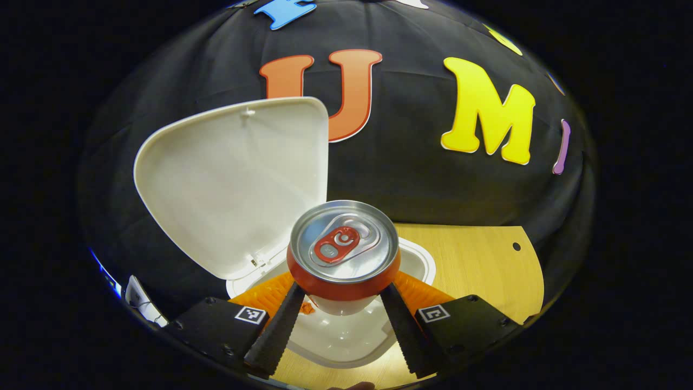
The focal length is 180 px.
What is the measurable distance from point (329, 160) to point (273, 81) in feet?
0.920

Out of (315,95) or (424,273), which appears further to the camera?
(315,95)

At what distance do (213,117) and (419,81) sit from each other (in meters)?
0.377

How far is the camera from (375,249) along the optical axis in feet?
0.297

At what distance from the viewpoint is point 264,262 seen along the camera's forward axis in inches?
7.18

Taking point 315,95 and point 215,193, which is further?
point 315,95

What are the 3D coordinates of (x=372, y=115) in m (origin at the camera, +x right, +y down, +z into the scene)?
(0.060, -0.208, 0.333)

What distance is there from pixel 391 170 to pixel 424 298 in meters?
0.368

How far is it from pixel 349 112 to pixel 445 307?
0.396 meters

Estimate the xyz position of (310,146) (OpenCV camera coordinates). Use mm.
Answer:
(-39, -69, 186)

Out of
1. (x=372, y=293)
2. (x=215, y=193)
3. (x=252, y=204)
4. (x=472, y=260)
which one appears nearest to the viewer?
(x=372, y=293)

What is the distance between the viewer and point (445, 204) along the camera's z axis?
0.457 metres

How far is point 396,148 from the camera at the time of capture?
0.371 meters

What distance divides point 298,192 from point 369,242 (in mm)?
136

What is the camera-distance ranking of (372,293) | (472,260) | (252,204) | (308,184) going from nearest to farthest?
(372,293)
(252,204)
(308,184)
(472,260)

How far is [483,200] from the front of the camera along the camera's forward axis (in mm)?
418

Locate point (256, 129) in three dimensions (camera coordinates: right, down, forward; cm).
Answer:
(-7.6, -6.8, 12.3)

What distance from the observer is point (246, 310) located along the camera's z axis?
0.062 m

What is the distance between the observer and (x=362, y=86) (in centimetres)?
29.3

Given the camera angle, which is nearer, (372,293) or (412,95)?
(372,293)

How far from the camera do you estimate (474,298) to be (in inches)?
2.46

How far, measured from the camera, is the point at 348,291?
8.4 cm

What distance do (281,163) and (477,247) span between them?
2.154 feet
